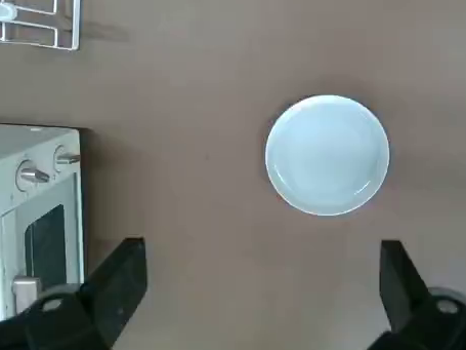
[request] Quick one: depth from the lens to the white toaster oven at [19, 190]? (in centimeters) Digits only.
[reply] 45.1
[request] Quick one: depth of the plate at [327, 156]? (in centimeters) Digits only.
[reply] 60.3
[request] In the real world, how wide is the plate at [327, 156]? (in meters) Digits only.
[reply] 0.185
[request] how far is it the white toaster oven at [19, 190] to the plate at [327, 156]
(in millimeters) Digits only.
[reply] 398
